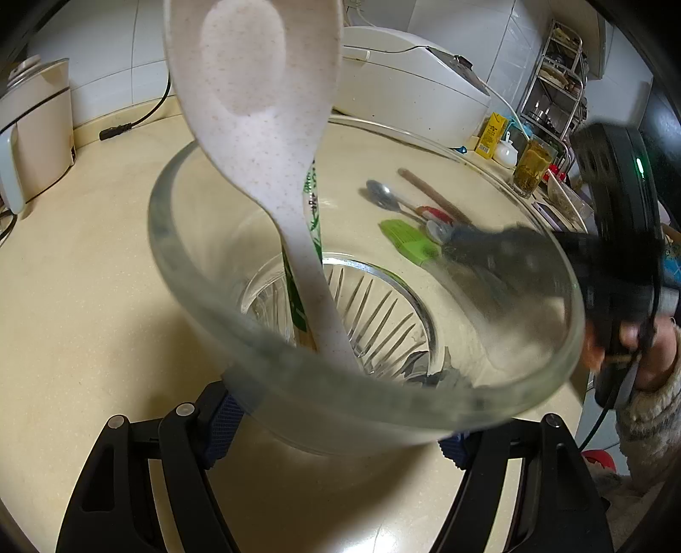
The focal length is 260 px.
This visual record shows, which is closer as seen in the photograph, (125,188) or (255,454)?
(255,454)

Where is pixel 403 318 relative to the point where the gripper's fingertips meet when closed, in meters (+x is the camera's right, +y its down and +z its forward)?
(0.044, -0.014, 0.029)

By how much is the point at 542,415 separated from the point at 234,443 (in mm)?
205

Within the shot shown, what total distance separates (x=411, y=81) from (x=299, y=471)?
46.5 cm

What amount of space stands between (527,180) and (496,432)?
54.8 centimetres

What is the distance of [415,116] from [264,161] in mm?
403

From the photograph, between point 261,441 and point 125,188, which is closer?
point 261,441

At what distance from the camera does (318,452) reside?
10.4 cm

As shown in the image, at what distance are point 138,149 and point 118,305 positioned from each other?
0.935ft

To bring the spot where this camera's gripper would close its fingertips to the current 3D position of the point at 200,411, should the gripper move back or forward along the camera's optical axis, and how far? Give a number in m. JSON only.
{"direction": "back", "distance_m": 0.057}

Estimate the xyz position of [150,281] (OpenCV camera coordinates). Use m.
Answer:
(-0.122, -0.003, 0.142)

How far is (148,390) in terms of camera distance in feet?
0.335

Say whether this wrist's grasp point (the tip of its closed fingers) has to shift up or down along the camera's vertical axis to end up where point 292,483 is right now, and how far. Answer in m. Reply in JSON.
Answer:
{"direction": "down", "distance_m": 0.054}

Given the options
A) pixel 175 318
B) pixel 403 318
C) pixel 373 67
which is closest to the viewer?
pixel 175 318

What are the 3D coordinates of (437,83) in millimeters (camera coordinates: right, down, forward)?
(154, -304, 280)

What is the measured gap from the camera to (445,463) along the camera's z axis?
10.7 centimetres

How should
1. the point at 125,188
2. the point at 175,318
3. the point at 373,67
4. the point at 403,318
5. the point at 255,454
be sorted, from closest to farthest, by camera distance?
the point at 255,454, the point at 175,318, the point at 403,318, the point at 125,188, the point at 373,67

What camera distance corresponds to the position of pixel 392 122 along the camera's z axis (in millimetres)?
369

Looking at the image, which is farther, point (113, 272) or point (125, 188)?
point (125, 188)

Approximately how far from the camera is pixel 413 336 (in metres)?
0.152

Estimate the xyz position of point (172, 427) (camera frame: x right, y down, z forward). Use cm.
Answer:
(-5.3, 4.6, 6.4)

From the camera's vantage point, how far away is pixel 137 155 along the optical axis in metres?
0.246

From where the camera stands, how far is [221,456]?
2.74 inches

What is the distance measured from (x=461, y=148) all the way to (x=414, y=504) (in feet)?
2.035

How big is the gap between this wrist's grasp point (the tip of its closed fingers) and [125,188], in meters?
0.273

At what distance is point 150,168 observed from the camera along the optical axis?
0.229 metres

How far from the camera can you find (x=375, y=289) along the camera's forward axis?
0.171 m
